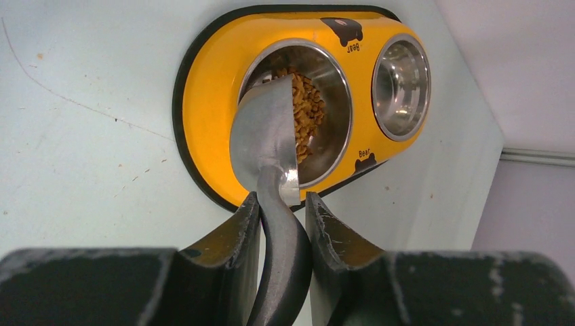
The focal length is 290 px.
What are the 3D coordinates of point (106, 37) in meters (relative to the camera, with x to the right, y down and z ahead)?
(-0.136, -0.093, 0.213)

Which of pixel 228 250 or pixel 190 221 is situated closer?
pixel 228 250

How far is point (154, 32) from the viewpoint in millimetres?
233

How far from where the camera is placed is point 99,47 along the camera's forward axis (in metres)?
0.212

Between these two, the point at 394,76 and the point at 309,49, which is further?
the point at 394,76

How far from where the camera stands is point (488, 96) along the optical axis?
63.3 centimetres

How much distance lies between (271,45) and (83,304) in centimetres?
24.6

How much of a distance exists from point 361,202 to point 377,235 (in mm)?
75

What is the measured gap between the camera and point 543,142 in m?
0.700

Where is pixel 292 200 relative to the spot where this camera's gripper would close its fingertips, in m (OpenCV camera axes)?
(0.003, 0.000, 0.000)

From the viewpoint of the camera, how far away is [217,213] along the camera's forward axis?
11.31 inches

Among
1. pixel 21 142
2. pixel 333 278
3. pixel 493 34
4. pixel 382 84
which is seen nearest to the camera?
pixel 333 278

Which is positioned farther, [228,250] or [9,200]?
[9,200]

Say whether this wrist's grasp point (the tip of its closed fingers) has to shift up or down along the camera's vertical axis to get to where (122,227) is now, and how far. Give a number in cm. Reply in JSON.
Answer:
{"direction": "down", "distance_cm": 3.4}

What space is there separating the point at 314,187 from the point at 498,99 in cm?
56.5

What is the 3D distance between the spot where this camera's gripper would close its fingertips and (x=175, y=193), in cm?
14.9

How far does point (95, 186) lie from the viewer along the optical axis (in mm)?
222

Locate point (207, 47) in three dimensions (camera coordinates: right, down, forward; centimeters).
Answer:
(-7.0, -9.9, 25.0)

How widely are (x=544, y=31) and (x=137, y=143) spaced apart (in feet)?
1.933

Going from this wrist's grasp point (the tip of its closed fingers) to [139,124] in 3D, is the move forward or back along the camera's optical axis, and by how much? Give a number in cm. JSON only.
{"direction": "forward", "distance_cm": 8.5}

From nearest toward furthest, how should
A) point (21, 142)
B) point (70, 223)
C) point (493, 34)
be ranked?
1. point (21, 142)
2. point (70, 223)
3. point (493, 34)

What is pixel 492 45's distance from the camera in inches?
19.96

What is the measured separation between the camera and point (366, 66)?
1.064ft

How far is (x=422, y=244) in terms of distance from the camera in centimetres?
55.6

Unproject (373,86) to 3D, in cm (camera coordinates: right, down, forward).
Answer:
(9.7, -8.8, 33.6)

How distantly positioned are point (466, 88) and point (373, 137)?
1.190ft

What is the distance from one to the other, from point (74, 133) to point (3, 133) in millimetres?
37
